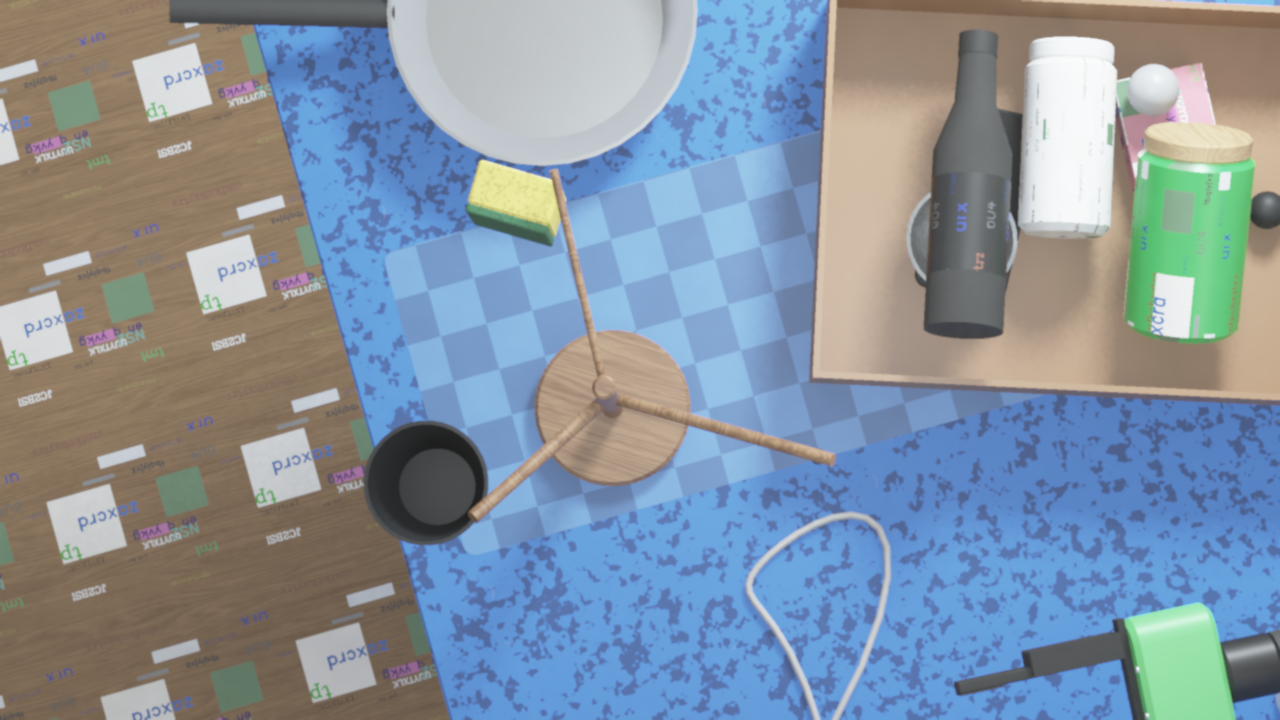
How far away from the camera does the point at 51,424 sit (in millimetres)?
3462

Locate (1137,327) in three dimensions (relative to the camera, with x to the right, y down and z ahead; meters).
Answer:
(0.378, -0.025, 2.507)

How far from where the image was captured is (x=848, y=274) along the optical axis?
257.7 centimetres

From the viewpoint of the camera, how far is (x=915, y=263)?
8.370 feet

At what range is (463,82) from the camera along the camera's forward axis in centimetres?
258.9

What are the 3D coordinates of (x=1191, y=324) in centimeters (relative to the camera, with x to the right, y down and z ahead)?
(41.5, -2.7, 248.5)

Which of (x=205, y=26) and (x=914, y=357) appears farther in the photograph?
(x=205, y=26)

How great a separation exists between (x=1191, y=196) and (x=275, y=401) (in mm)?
1288

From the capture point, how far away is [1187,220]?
8.083 feet

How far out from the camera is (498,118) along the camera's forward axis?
2.587 meters

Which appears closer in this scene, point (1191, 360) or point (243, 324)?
point (1191, 360)

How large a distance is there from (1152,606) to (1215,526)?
0.260 feet

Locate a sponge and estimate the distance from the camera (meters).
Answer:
[513, 203], 2.263 meters

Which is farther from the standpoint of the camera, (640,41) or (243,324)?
(243,324)

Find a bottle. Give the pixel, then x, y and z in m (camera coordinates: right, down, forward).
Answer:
(970, 203), at (0.247, -0.117, 2.465)

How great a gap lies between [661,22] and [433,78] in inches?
7.24

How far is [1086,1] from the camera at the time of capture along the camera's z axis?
2516mm

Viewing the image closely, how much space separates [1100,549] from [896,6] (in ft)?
1.479

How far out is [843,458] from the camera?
2571 millimetres
